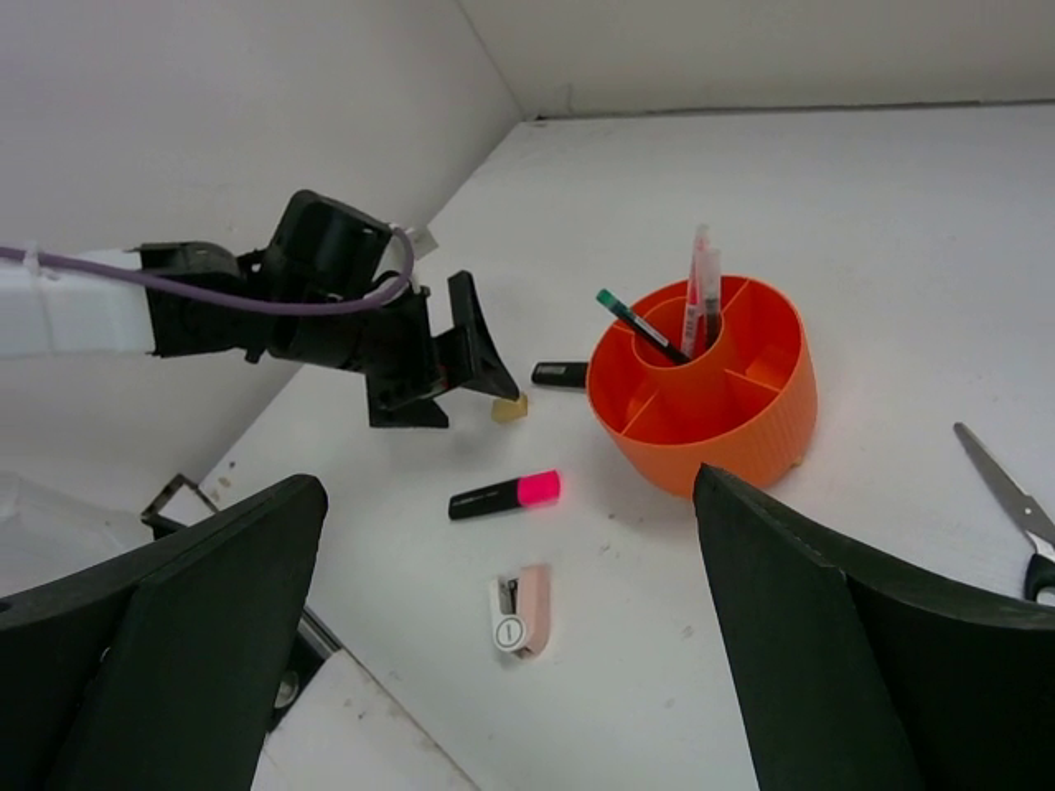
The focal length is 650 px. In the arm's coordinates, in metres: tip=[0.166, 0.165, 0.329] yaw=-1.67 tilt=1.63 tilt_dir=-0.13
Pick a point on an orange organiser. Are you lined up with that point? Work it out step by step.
Orange organiser: at (734, 411)
Spot straight below the gripper: (782, 787)
Gap right in the picture ≈ 0.036 m (measured parallel to the ground, though from here the point appears left of the landing spot)
Gap up in the picture ≈ 0.201 m
Picture right, in the arm's axes = (cos(yaw), sin(yaw)) = (cos(-1.67), sin(-1.67)) = (-0.099, -0.995)
Picture up, in the arm's axes = (-sin(yaw), cos(yaw)) = (0.995, -0.099)
Move = gap right × picture right + gap up × picture up = 0.036 × (-0.099, -0.995) + 0.201 × (0.995, -0.099) = (0.196, -0.056) m
New position = tip + move = (0.166, 0.165) + (0.196, -0.056) = (0.362, 0.109) m
Length of the move = √(0.196² + (-0.056)²) = 0.204 m
Lined up (within 0.02 m)? 0.204 ≥ 0.02, so no
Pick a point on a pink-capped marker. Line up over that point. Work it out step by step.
Pink-capped marker: at (536, 490)
Spot straight below the gripper: (782, 787)
Gap right in the picture ≈ -0.135 m
Gap up in the picture ≈ 0.227 m
Picture right, in the arm's axes = (cos(yaw), sin(yaw)) = (cos(-1.67), sin(-1.67)) = (-0.099, -0.995)
Picture up, in the arm's axes = (-sin(yaw), cos(yaw)) = (0.995, -0.099)
Move = gap right × picture right + gap up × picture up = -0.135 × (-0.099, -0.995) + 0.227 × (0.995, -0.099) = (0.239, 0.112) m
New position = tip + move = (0.166, 0.165) + (0.239, 0.112) = (0.405, 0.277) m
Length of the move = √(0.239² + 0.112²) = 0.264 m
Lined up already (within 0.02 m)? 0.264 ≥ 0.02, so no
